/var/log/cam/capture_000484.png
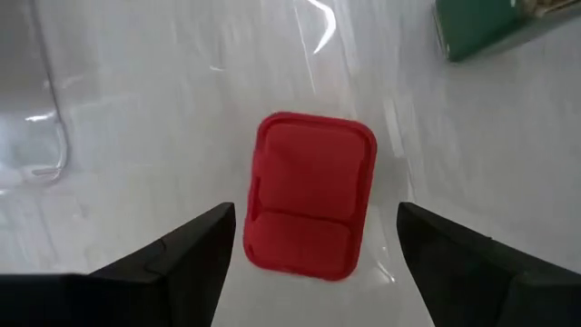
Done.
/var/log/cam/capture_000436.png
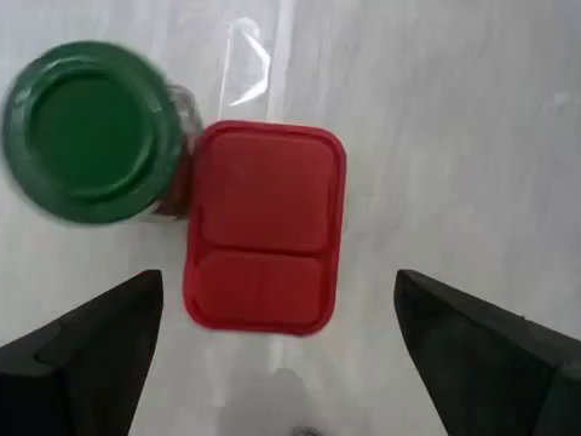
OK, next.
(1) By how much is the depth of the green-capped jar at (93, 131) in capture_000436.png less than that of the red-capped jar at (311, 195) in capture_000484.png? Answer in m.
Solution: 0.020
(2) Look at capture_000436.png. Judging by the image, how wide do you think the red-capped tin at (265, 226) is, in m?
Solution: 0.047
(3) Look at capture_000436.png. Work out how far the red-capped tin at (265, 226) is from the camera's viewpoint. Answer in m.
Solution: 0.119
